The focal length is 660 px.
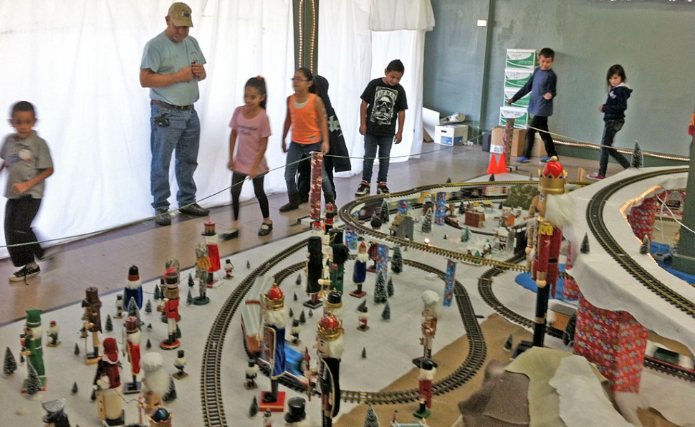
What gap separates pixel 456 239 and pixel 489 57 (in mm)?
8055

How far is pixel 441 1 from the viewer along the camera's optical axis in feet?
47.9

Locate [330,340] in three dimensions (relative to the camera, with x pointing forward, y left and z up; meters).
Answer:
(3.39, 0.09, -0.65)

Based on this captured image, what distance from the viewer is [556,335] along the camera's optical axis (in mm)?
5074

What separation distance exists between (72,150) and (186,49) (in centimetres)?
177

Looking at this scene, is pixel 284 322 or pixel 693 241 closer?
pixel 284 322

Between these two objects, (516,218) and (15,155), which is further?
(516,218)

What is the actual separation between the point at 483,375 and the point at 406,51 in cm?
880

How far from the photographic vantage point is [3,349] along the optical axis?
489 cm

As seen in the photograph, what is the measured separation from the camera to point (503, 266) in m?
5.09

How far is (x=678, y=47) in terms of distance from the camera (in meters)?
11.7

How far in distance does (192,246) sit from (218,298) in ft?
5.49

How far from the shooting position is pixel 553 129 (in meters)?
13.5

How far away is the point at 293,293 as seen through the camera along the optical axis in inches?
235

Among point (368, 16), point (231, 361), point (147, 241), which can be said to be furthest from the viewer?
point (368, 16)

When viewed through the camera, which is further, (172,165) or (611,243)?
(172,165)

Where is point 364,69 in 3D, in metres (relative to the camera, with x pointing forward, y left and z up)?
(11.12, -0.28, 2.43)

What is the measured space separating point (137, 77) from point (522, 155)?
7885 millimetres

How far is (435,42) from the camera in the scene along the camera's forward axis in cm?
1485

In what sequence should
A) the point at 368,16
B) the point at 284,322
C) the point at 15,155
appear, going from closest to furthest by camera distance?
1. the point at 284,322
2. the point at 15,155
3. the point at 368,16

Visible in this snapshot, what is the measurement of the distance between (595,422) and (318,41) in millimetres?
7899

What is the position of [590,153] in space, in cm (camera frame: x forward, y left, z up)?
(1305, -479, 118)

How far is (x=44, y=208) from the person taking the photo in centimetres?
738
